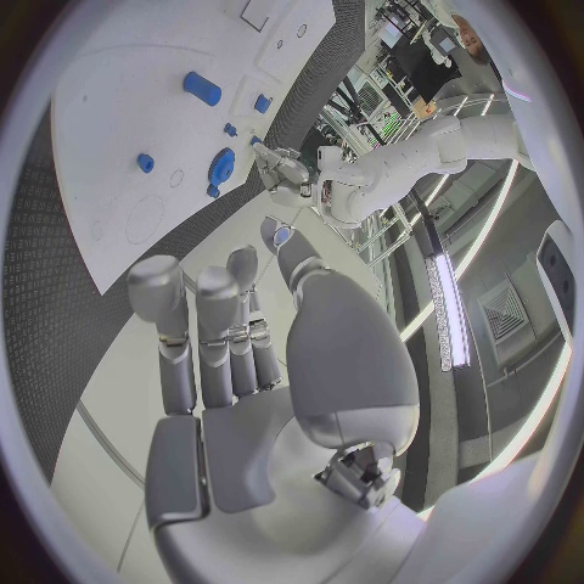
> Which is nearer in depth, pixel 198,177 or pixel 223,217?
Pixel 198,177.
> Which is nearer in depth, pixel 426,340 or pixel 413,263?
Pixel 426,340.
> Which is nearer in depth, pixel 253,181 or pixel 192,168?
Pixel 192,168.
